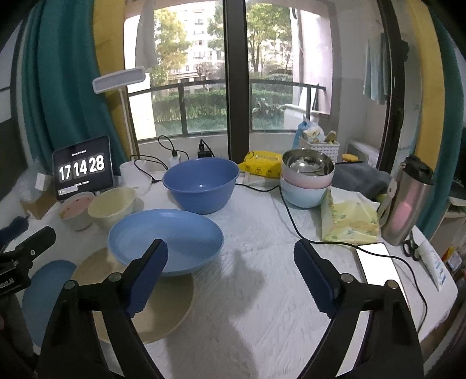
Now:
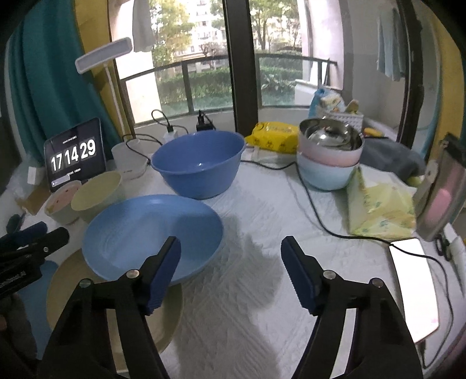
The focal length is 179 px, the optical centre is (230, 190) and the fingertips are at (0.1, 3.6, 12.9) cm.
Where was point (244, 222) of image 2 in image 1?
[238, 232]
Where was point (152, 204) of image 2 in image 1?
[164, 216]
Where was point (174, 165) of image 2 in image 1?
[180, 185]
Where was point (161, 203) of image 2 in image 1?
[171, 215]
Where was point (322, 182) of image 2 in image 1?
[300, 201]
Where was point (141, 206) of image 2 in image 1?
[155, 218]
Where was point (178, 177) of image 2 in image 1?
[184, 196]
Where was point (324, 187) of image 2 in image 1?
[301, 205]
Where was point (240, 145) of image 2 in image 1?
[235, 172]
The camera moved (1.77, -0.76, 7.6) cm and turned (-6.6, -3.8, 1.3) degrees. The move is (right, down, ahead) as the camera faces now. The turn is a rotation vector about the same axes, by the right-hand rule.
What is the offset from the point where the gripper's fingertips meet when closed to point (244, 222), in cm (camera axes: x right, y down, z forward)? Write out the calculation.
Match in image 1: (238, 232)
Lens distortion: small
Corrected for the turn = (238, 232) rotated by (6.6, 3.8, -1.3) degrees = (250, 211)
Disparity in y = 211 - 222 = -11 px
Pixels from centre = 211 - 190 = 21 px
Depth = (focal length * move down - pixels from centre * move ahead) / disparity = (179 * (-0.76) - 21 * 7.6) / (-11) = (-136.04 - 159.6) / (-11) = -295.64 / (-11) = 26.9 cm
Right of the camera = (x - centre x) * depth / focal length = (244 - 230) * 26.9 / 179 = 2.1 cm
Down from the camera = (y - centre y) * depth / focal length = (222 - 190) * 26.9 / 179 = 4.8 cm
Offset = (right, down, depth) - fingertips = (2.1, 4.8, 26.9) - (0.1, 3.6, 12.9) = (2.0, 1.2, 14.0) cm
Between the fingers? no
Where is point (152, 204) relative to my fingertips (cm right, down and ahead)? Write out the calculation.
Match in image 1: (164, 216)
Lens distortion: small
Corrected for the turn = (164, 216) rotated by (6.6, 3.8, -1.3) degrees = (178, 196)
Disparity in x = 178 - 152 = 26 px
Pixels from centre = 178 - 230 = -52 px
Depth = (focal length * move right - pixels from centre * move ahead) / disparity = (179 * 1.77 - (-52) * 7.6) / 26 = (316.83 - (-395.2)) / 26 = 712.03 / 26 = 27.4 cm
Right of the camera ~ -12.7 cm
Down from the camera ~ 2.3 cm
Offset = (right, down, depth) - fingertips = (-12.7, 2.3, 27.4) - (0.1, 3.6, 12.9) = (-12.8, -1.3, 14.5) cm
Between the fingers? no
